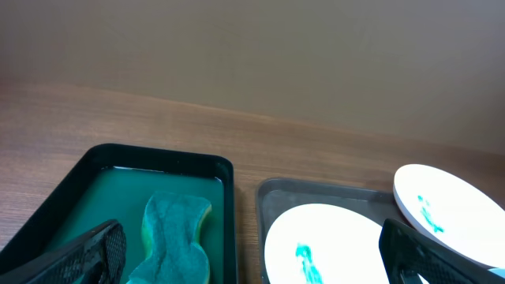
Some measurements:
Would the jaws have to travel up or down in the wrist-cam image to be aimed directly at the sponge at column 175, row 236? Answer in a sentence.
That's a move down.
how far till the fingertips are even with the sponge at column 175, row 236
Tell me briefly.
Approximately 11.2 centimeters.
Is the gripper to the left of the sponge at column 175, row 236 in the image? Reply YES or NO.
NO
